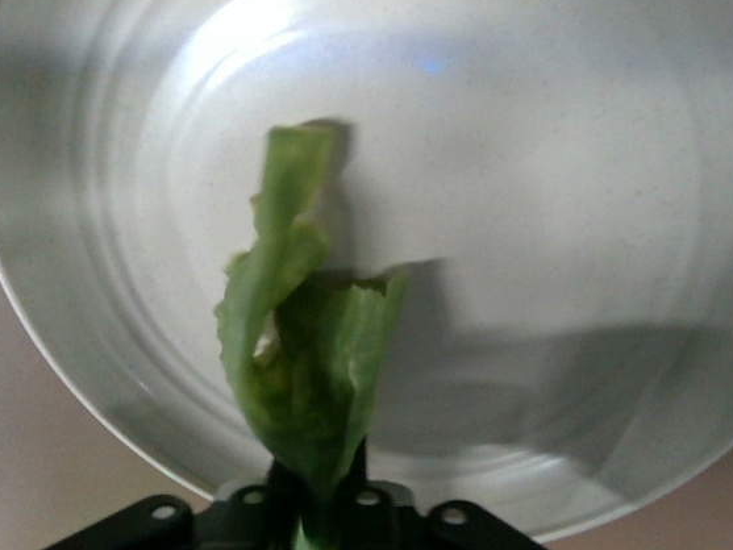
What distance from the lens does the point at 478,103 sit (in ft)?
0.37

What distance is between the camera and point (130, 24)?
0.11 metres

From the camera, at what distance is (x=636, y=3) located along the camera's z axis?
0.311ft

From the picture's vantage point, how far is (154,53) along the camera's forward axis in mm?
118

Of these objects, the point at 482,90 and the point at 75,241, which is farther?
the point at 75,241

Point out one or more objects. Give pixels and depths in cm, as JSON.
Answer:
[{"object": "lettuce", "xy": [304, 357], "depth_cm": 13.2}, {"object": "beige plate", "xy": [561, 159], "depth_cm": 11.5}]

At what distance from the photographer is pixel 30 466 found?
22.2 cm

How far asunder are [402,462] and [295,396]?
5.7 centimetres

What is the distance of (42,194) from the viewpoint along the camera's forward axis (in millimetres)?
132

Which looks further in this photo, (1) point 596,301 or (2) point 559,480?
(2) point 559,480

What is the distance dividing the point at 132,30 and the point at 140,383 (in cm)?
10.3

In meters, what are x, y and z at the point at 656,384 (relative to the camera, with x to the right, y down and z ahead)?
(0.075, 0.029, 0.134)

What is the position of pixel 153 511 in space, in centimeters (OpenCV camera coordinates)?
(-4.7, 5.2, 11.0)

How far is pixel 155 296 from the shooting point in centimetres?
15.2

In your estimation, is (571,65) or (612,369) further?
(612,369)

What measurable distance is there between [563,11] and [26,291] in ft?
0.49

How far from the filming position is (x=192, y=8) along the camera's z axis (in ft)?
0.37

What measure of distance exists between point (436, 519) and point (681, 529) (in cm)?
11.2
